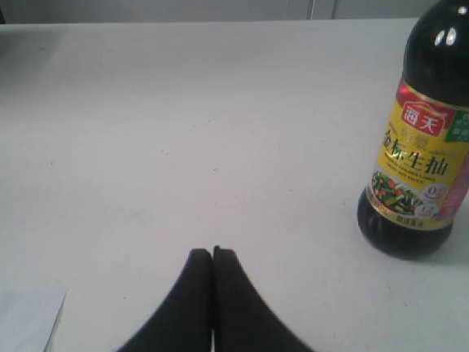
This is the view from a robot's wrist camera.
Q: how far are the fingertips from the label at x=422, y=162, in metres?
Answer: 0.188 m
